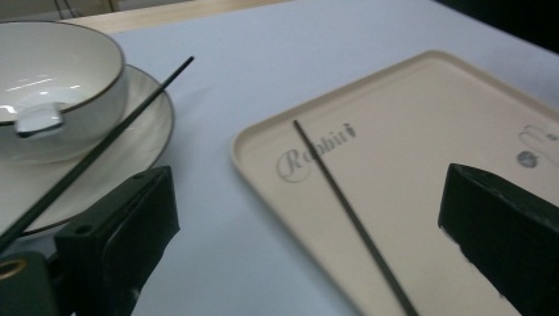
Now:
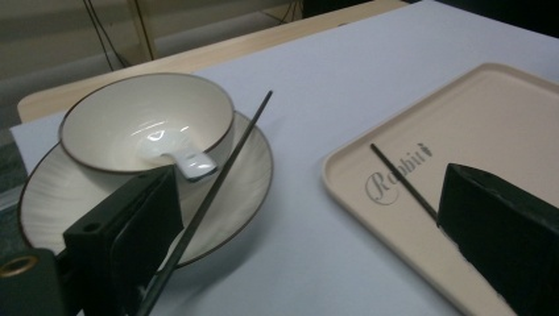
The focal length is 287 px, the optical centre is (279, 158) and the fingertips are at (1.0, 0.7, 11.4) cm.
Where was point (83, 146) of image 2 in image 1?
out of view
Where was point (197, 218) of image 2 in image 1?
[64, 181]
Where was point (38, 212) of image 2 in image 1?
out of view
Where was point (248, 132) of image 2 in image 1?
[154, 96]
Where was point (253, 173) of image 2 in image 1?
[155, 140]
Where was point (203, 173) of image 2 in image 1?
[43, 127]
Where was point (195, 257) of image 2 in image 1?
[53, 223]
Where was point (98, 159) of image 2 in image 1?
out of view
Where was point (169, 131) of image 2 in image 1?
[57, 88]
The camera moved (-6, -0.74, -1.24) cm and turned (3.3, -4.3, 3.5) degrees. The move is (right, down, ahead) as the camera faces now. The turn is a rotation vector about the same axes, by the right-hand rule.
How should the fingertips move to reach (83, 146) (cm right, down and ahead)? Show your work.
Match in image 1: out of view, so can't triangulate
Estimated depth ~ 20.2 cm
Right of the camera = (x - centre x) * depth / focal length = (83 - 279) * 20.2 / 287 = -13.8 cm
Down from the camera = (y - centre y) * depth / focal length = (146 - 158) * 20.2 / 287 = -0.8 cm
From the fingertips = (right, down, depth) - fingertips = (-13.8, -0.8, 20.2) - (1.0, 0.7, 11.4) = (-14.8, -1.5, 8.8) cm
Between the fingers? no
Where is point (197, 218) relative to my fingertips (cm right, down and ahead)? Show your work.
Match in image 1: (64, 181)
Lens distortion: small
Corrected for the turn = (64, 181) rotated by (-3.3, 4.3, -3.5) degrees = (97, 208)
Disparity in x = 97 - 197 = -100 px
Pixels from centre = 97 - 279 = -182 px
Depth = (focal length * move right - pixels from centre * move ahead) / disparity = (287 * (-6) - (-182) * (-1.24)) / (-100) = (-1722 - 225.68) / (-100) = -1947.68 / (-100) = 19.5 cm
Right of the camera = (x - centre x) * depth / focal length = (197 - 279) * 19.5 / 287 = -5.6 cm
Down from the camera = (y - centre y) * depth / focal length = (218 - 158) * 19.5 / 287 = 4.1 cm
From the fingertips = (right, down, depth) - fingertips = (-5.6, 4.1, 19.5) - (1.0, 0.7, 11.4) = (-6.6, 3.4, 8.1) cm
Between the fingers? no
